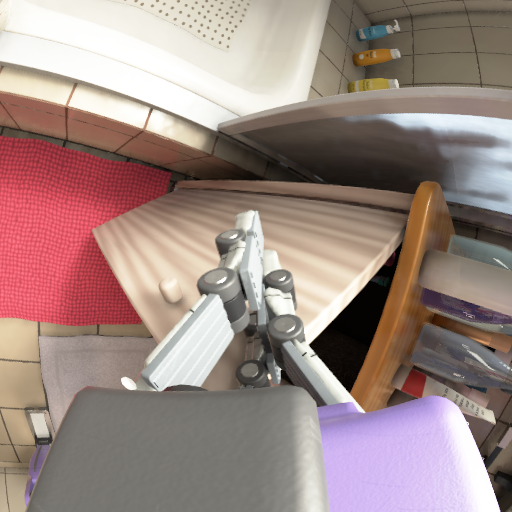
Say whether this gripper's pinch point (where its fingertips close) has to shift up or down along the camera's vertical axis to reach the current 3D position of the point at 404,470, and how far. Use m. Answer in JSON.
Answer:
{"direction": "down", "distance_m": 0.019}

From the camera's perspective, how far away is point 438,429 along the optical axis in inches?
1.11

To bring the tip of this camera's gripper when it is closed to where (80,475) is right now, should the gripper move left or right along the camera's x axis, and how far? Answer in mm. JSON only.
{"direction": "left", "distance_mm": 22}

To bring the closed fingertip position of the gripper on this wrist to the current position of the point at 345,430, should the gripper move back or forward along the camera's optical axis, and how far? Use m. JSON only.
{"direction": "back", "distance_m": 0.119}

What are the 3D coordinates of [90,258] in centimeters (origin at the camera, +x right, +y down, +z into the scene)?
(-48.5, 0.7, 65.8)

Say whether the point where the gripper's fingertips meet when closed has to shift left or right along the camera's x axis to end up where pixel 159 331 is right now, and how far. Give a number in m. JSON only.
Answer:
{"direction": "left", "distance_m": 0.080}

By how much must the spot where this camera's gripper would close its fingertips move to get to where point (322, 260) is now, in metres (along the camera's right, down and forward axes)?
(0.054, -0.009, 0.071)

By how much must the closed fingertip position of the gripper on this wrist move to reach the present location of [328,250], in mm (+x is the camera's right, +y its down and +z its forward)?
(63, -18, 83)

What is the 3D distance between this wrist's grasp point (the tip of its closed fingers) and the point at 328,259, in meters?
0.092

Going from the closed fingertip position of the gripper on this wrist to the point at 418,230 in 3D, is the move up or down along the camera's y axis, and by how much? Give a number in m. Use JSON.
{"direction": "up", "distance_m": 0.038}

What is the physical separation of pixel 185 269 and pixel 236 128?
301 mm

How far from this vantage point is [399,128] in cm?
27.4

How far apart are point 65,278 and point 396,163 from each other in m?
0.860

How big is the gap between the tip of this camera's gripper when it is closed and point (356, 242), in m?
0.127

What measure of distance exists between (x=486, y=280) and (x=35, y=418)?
120.4 cm

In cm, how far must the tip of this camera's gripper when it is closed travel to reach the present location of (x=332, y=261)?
9.0

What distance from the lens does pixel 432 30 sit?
1.828 ft

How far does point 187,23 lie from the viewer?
18.45 inches

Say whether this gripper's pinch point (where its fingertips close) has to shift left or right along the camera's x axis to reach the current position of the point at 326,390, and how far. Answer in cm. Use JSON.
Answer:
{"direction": "right", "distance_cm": 1.7}

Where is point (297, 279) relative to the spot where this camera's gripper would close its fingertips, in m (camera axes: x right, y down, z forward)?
(0.029, 0.006, 0.055)
